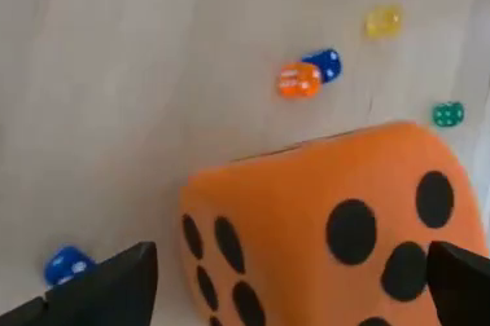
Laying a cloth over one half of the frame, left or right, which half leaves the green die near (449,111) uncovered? left
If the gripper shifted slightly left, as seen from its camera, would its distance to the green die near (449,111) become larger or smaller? larger
